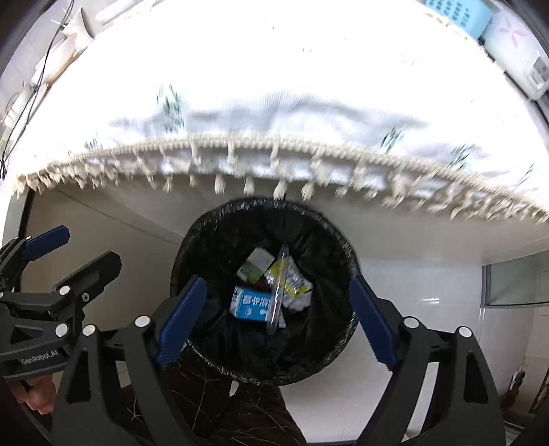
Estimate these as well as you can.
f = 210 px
Q1. Given the spot at pixel 403,93 and the spot at pixel 275,148, return the one farther from the camera.
A1. the spot at pixel 275,148

Q2. Given the spot at pixel 191,215 and the spot at pixel 441,338, return the one farther from the camera.
A2. the spot at pixel 191,215

Q3. Given the spot at pixel 239,108 and the spot at pixel 316,390, return the one farther from the camera.
A3. the spot at pixel 316,390

Q4. depth from camera for the spot at pixel 320,159
A4. 6 inches

